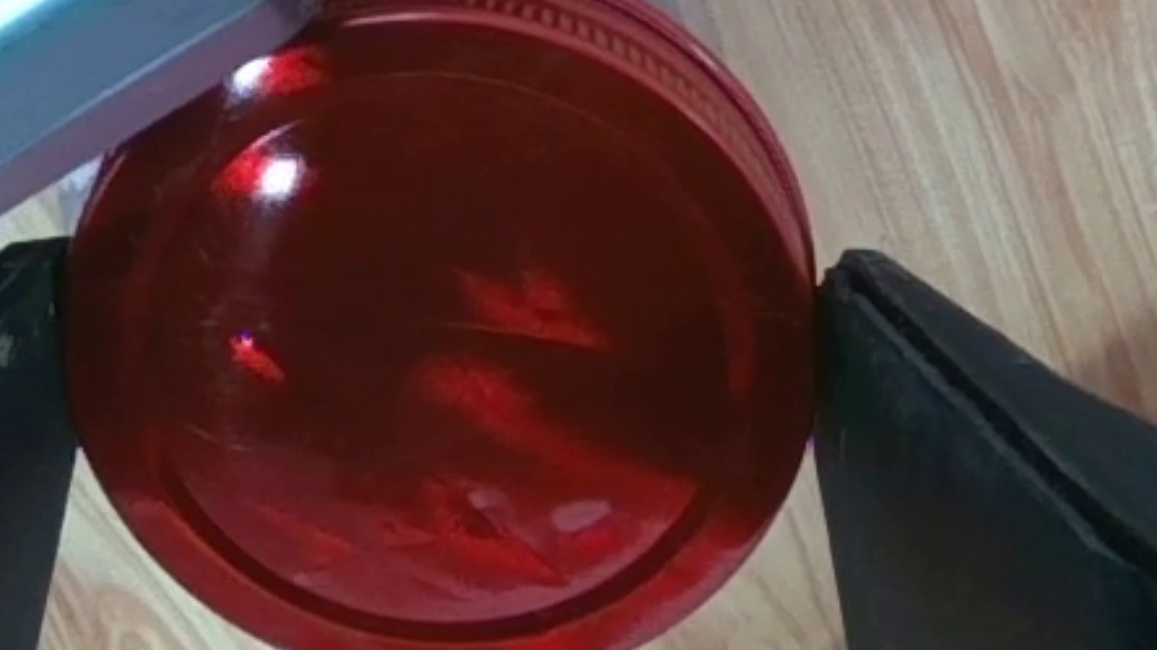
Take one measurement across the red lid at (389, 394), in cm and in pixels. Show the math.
Physical size ≈ 6.2 cm
Endpoints: (177, 579), (740, 90)
Size in pixels = √((740 - 177)² + (579 - 90)²) = 746 px
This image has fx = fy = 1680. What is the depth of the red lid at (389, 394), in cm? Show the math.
Distance from the camera = focal length × physical size / size in pixels = 1680 × 6.2 / 746 = 14.0 cm
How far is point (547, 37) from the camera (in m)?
0.127
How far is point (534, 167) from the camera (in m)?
0.129
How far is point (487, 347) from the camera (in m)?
0.133
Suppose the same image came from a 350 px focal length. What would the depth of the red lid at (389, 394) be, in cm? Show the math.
Distance from the camera = focal length × physical size / size in pixels = 350 × 6.2 / 746 = 2.9 cm
